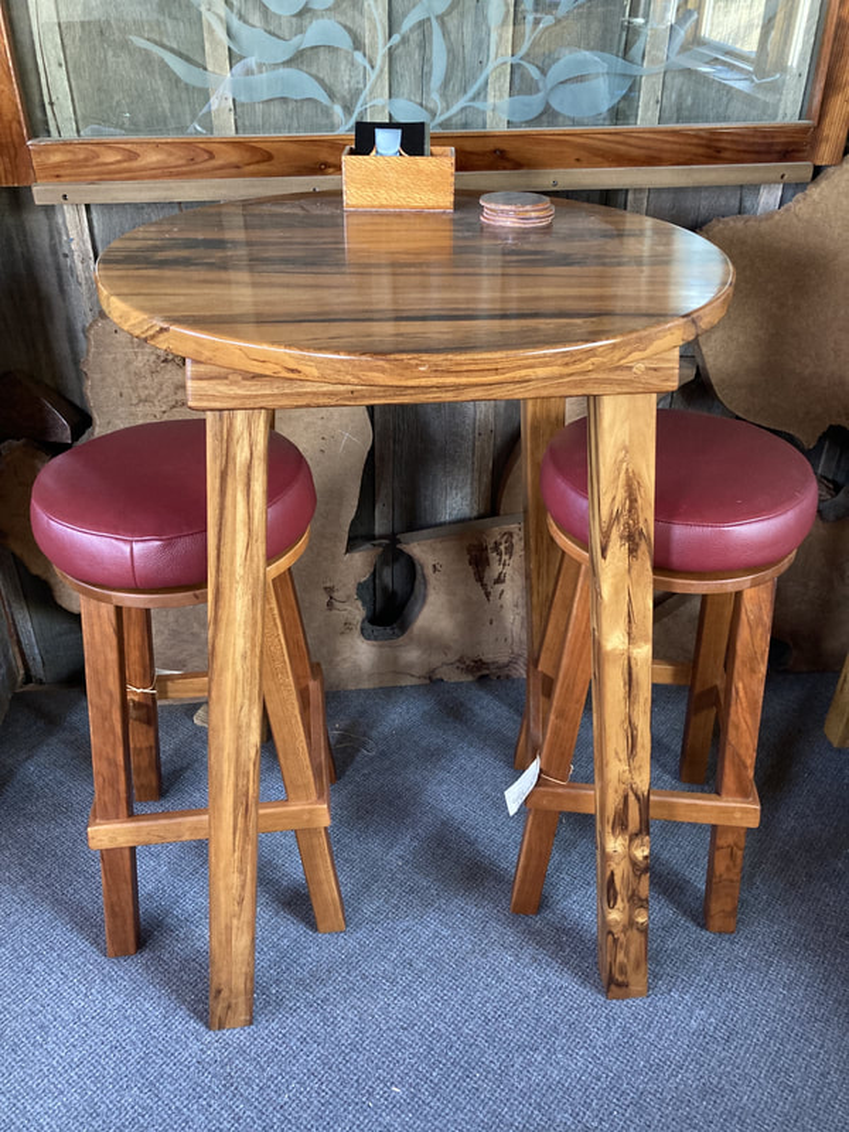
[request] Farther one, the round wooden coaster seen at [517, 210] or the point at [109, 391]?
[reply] the point at [109, 391]
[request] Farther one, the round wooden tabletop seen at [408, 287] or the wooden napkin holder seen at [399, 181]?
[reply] the wooden napkin holder
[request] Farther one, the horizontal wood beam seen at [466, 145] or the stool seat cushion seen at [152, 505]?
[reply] the horizontal wood beam
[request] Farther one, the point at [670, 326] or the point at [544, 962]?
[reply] the point at [544, 962]
